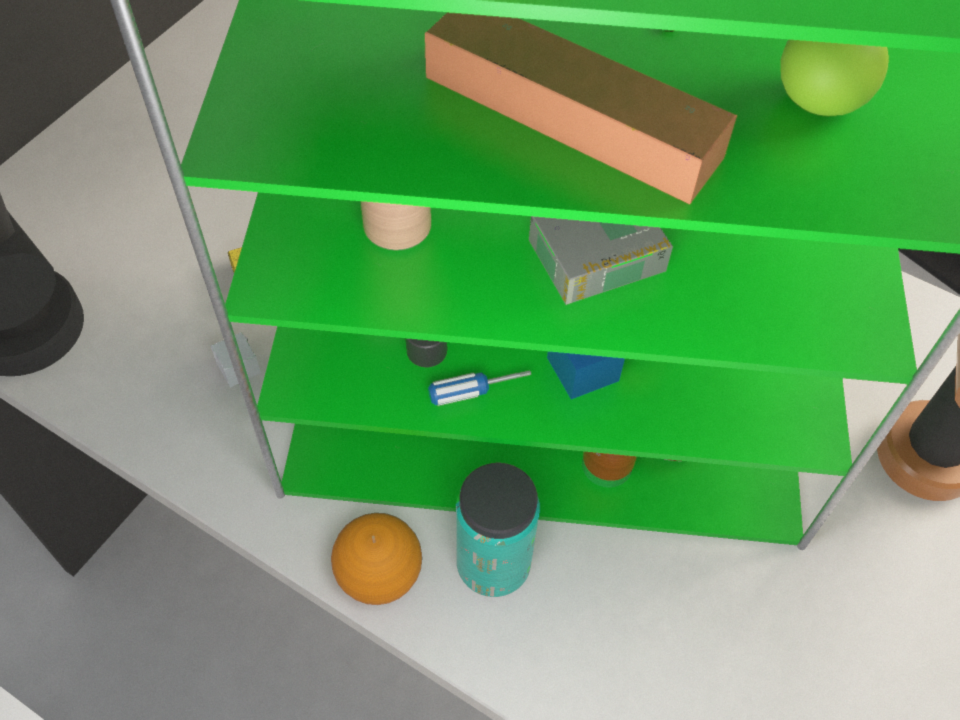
What's the additional depth of the block @ (x=226, y=364) compared with the box @ (x=597, y=254)? Tell me briefly. 11.7 inches, approximately.
From the viewpoint of this shot, is the screwdriver @ (x=464, y=387) under 45 inches away? yep
Compute the norm of the vector from the box @ (x=597, y=254) to the screwdriver @ (x=464, y=387). Tell me briefly. The distance is about 7.4 inches.
What distance separates the jar @ (x=496, y=529) from the camera? Tell me briefly. I'd estimate 33.4 inches.
Which of the spot at pixel (x=357, y=479) and the spot at pixel (x=887, y=353) is at the front, depth-wise? Tell me briefly. The spot at pixel (x=887, y=353).
I'd like the distance from the camera to the spot at pixel (x=512, y=506). Tell me briefly. About 33.9 inches from the camera.
